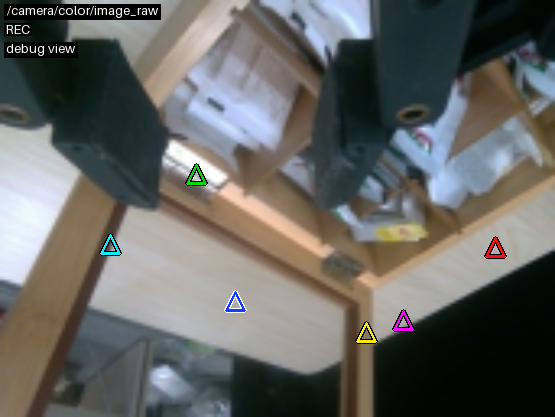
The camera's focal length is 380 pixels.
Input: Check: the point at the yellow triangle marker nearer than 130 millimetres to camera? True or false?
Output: false
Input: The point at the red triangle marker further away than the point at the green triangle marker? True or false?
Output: true
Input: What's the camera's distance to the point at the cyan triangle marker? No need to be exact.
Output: about 165 millimetres
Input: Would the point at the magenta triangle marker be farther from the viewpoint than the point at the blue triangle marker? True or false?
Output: true
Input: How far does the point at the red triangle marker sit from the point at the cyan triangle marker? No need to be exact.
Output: about 394 millimetres
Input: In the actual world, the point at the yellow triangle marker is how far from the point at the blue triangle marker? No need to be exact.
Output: about 117 millimetres
